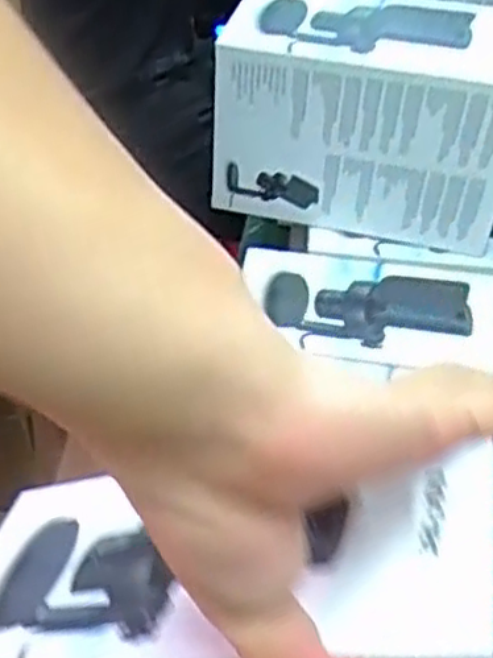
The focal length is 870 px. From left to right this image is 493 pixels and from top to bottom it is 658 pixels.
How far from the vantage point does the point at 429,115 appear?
672 mm

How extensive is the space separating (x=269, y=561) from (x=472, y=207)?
52.8 centimetres

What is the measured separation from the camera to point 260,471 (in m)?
0.23

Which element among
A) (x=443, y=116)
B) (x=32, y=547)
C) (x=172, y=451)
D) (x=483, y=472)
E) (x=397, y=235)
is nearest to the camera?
(x=172, y=451)

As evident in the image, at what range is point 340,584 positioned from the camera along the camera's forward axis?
0.29 metres

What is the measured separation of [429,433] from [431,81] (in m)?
0.46

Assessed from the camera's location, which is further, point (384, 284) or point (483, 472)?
point (384, 284)

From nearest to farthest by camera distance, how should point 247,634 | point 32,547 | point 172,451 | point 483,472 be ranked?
1. point 172,451
2. point 247,634
3. point 483,472
4. point 32,547

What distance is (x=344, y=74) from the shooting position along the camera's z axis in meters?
0.67

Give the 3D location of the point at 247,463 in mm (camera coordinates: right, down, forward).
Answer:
(0, 35, 223)

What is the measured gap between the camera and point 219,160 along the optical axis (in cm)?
75.3

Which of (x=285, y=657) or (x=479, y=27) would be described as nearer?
(x=285, y=657)

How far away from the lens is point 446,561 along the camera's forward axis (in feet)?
0.92

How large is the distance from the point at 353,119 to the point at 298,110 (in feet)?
0.14

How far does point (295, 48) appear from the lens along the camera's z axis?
676 mm

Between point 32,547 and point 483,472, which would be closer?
point 483,472

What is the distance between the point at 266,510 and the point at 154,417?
4.5 centimetres

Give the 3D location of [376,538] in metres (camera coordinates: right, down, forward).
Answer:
(0.044, 0.072, 0.299)

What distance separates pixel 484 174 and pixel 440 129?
48 mm

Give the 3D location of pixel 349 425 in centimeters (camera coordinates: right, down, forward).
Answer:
(2.7, 2.6, 23.3)

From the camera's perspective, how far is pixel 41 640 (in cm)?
32.3

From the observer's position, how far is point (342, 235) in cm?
75.6
